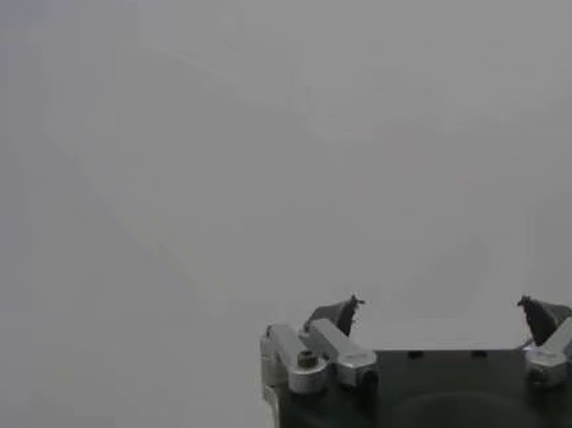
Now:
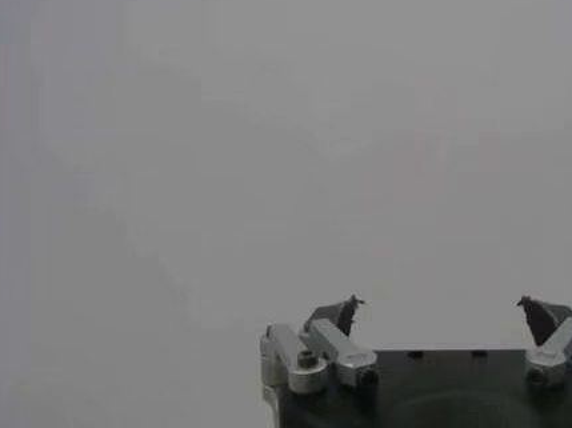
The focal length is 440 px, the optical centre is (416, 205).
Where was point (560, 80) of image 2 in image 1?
[555, 64]
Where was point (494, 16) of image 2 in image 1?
[488, 1]
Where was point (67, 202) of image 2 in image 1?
[72, 191]
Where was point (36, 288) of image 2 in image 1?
[45, 276]
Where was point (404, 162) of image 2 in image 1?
[403, 147]
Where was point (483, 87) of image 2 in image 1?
[479, 72]
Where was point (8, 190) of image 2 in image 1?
[14, 180]
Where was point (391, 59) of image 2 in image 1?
[388, 45]
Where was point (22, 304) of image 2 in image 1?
[32, 292]
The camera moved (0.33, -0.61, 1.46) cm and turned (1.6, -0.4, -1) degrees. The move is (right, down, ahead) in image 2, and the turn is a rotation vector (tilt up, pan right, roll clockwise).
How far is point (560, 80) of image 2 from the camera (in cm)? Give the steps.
In image 1: (555, 64)
Lens distortion: small
With the camera's turn undone = (555, 64) rotated by (-1.6, 0.4, 1) degrees = (560, 80)
Disparity in x = 560 − 560 = 0 px, too small to triangulate
Estimated depth ≈ 76.5 cm
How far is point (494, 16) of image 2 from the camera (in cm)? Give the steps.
In image 1: (488, 1)
Lens distortion: small
With the camera's turn undone = (488, 1) rotated by (-1.6, 0.4, 1) degrees = (494, 17)
Disparity in y = 17 − 16 = 1 px, too small to triangulate
Estimated depth ≈ 75.1 cm
